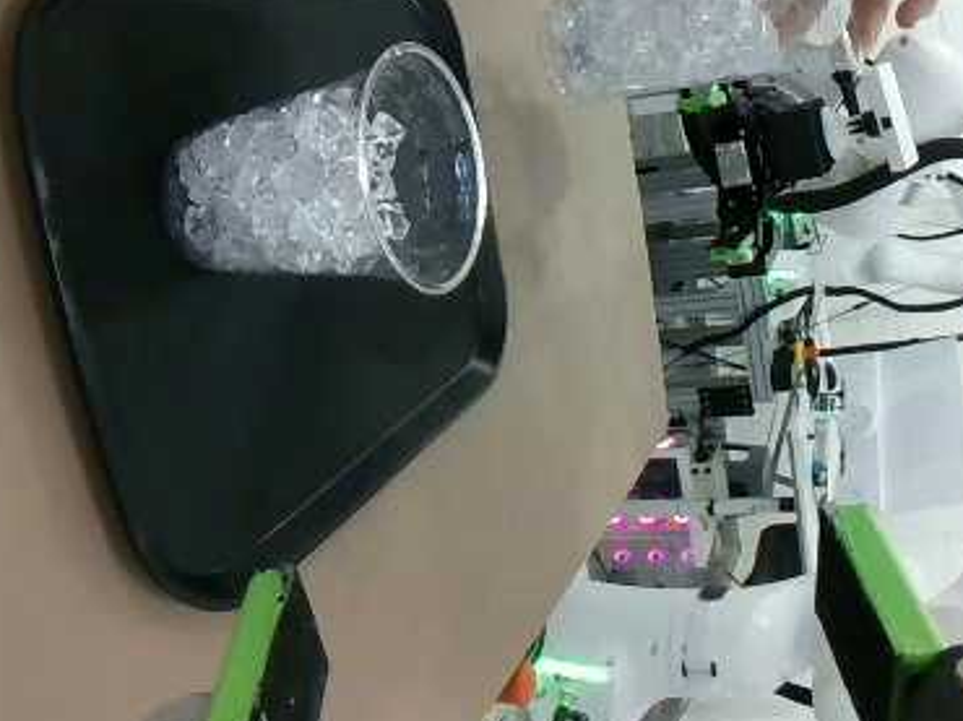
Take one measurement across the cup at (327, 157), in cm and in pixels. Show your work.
Real size ≈ 12.2 cm
Edge pixels: (181, 142), (482, 174)
Size in the image = √((482 - 181)² + (174 - 142)²) = 303 px
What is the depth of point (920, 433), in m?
2.43
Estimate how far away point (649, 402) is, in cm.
96.0
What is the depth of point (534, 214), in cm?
71.2
